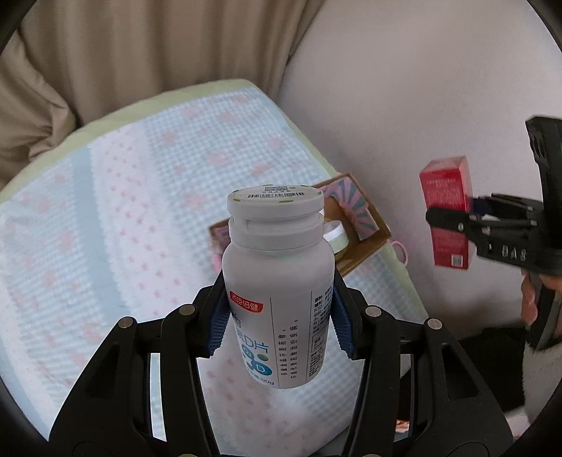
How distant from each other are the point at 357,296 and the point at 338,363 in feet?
1.272

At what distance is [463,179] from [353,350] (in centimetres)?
14.3

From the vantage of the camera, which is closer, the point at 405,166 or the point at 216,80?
the point at 405,166

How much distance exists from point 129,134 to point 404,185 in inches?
31.27

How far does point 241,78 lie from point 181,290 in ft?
2.612

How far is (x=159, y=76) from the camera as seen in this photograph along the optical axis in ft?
1.754

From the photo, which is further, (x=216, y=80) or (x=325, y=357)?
(x=216, y=80)

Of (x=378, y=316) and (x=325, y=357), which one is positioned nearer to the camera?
(x=378, y=316)

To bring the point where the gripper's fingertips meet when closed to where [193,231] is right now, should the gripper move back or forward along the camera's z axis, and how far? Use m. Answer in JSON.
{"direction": "forward", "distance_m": 0.279}

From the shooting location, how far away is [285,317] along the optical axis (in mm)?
80

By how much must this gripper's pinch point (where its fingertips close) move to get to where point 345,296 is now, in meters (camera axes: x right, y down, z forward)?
(0.029, 0.000, -0.042)

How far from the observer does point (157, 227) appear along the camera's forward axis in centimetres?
39.2

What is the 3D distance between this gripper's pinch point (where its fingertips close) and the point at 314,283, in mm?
53

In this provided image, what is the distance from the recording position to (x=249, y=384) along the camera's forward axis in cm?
31.2

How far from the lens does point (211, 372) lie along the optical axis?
1.011ft

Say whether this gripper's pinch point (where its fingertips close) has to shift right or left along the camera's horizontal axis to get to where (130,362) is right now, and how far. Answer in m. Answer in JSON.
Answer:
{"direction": "left", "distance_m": 0.048}

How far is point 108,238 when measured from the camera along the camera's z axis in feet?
1.146

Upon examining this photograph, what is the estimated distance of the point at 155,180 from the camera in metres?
0.427

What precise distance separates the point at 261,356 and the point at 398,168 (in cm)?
62.7

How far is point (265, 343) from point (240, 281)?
0.033m

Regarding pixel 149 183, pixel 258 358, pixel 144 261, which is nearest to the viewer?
pixel 258 358

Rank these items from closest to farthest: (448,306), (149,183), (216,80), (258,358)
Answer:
(258,358), (149,183), (448,306), (216,80)

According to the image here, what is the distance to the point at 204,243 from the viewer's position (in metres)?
0.407

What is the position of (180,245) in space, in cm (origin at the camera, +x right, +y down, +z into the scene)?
(-19.9, 5.4, 39.2)

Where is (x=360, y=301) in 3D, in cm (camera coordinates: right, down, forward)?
(3.4, 3.7, 8.5)

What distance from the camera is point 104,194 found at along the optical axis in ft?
1.241

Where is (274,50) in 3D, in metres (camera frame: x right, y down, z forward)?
(-0.027, -0.628, 0.634)
